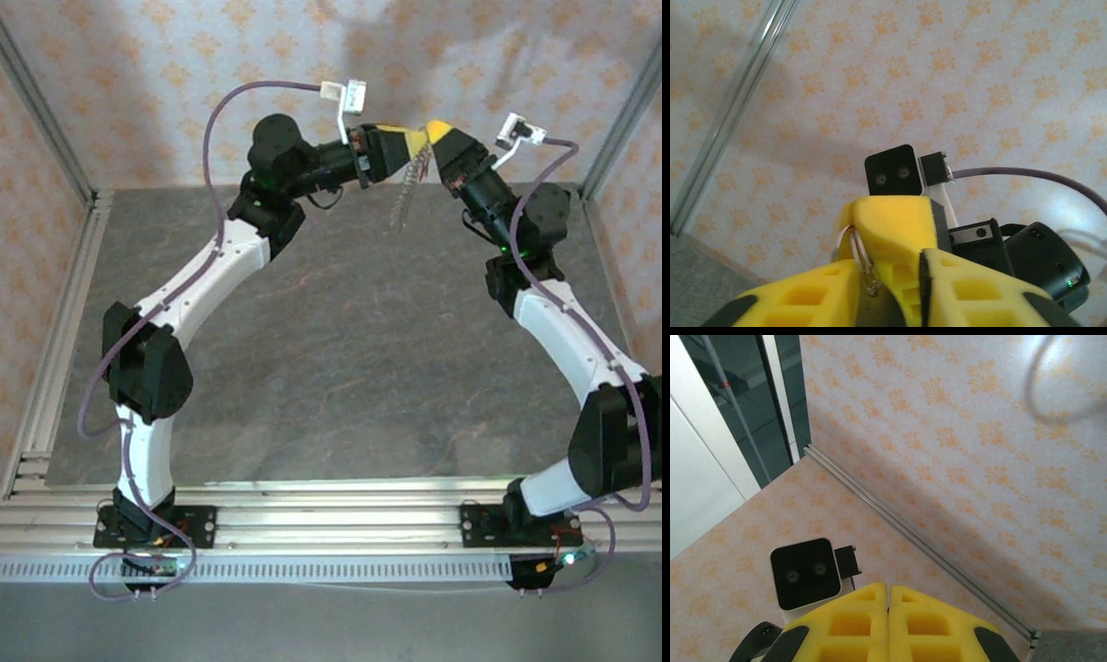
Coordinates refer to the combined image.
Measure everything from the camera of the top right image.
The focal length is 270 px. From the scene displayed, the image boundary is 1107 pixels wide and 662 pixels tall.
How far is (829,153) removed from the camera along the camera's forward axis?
24.28 inches

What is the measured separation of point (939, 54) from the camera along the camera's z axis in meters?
0.564

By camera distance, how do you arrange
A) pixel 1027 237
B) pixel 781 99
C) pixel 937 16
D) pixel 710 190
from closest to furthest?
pixel 1027 237 → pixel 937 16 → pixel 781 99 → pixel 710 190

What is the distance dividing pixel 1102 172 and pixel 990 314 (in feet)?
2.268

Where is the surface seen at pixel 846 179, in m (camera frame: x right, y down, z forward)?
(-0.090, 0.036, 0.623)

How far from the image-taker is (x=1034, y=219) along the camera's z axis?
607 millimetres

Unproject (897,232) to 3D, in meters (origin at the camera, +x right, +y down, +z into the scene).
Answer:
(0.005, 0.026, 0.103)

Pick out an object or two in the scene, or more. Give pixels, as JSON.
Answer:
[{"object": "keyring", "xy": [853, 246]}]

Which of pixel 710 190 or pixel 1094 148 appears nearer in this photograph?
pixel 1094 148

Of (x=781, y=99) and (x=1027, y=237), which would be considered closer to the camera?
(x=1027, y=237)

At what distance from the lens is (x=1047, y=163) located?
1.919ft

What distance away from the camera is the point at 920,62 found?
570 mm

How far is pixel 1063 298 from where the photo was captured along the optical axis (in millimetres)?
204

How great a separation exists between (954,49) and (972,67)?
0.176 ft

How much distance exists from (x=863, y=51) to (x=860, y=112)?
5.20 inches

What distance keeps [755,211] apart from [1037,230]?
2.043 feet

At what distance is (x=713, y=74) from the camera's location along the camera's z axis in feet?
1.680

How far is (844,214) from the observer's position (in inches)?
4.12
